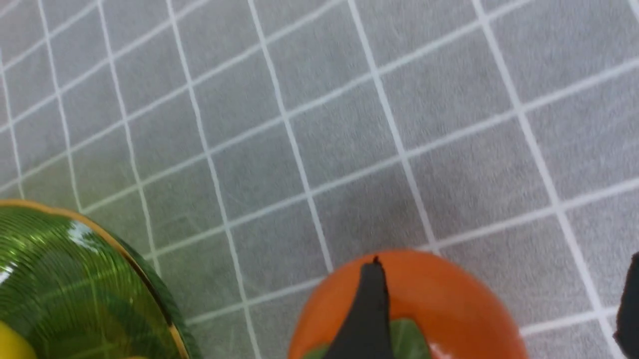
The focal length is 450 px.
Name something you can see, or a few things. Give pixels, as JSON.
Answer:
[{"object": "persimmon", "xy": [439, 299]}]

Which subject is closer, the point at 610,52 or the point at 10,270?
the point at 610,52

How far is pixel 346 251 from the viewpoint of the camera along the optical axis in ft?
0.661

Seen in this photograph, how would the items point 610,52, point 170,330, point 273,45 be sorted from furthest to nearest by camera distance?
point 273,45
point 170,330
point 610,52

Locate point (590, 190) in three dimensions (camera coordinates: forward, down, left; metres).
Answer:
(0.164, 0.001, -0.094)

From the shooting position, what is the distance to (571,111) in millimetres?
168

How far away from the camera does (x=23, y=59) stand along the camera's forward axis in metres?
0.302

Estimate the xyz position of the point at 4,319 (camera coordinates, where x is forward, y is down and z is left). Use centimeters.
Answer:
(27.0, 7.9, 19.4)

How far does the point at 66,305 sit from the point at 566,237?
26.3 cm

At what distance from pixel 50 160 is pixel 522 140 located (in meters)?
0.273

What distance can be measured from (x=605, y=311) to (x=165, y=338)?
7.83 inches

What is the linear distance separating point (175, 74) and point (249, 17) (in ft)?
0.174

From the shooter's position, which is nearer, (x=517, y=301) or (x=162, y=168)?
(x=517, y=301)

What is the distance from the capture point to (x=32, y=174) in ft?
0.956

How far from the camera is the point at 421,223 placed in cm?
18.8

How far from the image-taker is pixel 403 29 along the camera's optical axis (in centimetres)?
19.6

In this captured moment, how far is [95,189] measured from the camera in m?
0.268

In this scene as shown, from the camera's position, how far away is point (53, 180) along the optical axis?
28.3 centimetres
